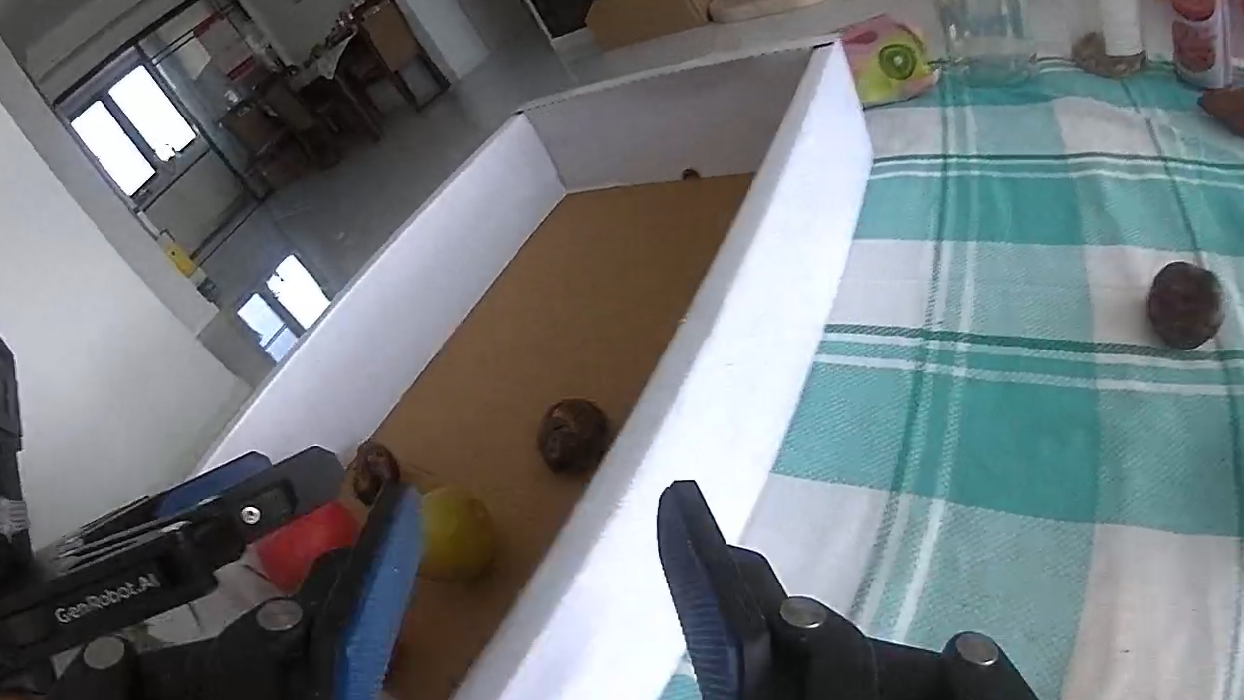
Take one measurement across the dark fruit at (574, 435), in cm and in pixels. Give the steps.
True size: about 3.9 cm
Edge pixels: (574, 398), (574, 472)
Size in the image = 472 - 398 = 74 px
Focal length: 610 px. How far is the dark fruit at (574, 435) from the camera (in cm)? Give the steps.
Depth = focal length * true size / size in the image = 610 * 3.9 / 74 = 32.1 cm
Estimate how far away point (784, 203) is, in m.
0.26
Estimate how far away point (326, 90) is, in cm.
392.6
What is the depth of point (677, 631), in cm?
22.1
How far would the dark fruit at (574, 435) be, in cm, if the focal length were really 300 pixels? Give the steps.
Depth = focal length * true size / size in the image = 300 * 3.9 / 74 = 15.8 cm
